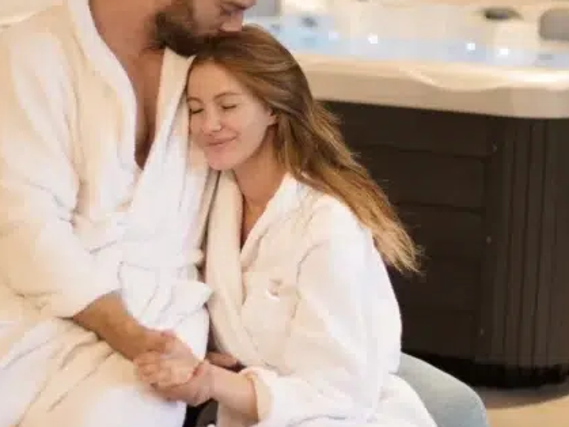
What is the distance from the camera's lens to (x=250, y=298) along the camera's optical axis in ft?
6.15

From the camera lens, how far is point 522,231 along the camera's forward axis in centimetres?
323

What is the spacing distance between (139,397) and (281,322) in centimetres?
22

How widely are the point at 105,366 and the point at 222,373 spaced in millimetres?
162

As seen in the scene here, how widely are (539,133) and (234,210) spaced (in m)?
1.40

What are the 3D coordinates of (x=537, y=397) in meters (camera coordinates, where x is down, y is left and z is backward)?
(0.44, -0.60, -3.34)

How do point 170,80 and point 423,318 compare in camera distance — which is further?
point 423,318

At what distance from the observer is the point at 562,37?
433 cm

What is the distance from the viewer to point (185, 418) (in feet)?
6.15

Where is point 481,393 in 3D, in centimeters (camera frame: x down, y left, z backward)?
(43, -47, -336)

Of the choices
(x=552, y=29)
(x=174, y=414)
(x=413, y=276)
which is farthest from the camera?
(x=552, y=29)

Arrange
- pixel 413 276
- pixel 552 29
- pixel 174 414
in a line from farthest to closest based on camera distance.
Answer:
pixel 552 29
pixel 413 276
pixel 174 414

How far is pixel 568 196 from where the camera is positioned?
3210 millimetres

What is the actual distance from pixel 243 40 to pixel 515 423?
5.24 ft

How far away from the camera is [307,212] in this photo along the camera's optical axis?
72.6 inches

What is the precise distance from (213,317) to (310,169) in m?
0.24

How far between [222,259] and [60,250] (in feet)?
0.76

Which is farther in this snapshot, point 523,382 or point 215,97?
point 523,382

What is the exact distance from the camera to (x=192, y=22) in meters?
1.90

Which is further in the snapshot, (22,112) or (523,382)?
(523,382)

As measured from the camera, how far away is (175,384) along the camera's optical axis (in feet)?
5.61

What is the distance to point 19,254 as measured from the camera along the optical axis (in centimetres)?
181

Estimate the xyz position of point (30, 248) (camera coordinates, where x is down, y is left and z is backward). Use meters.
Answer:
(0.05, 0.33, -1.81)
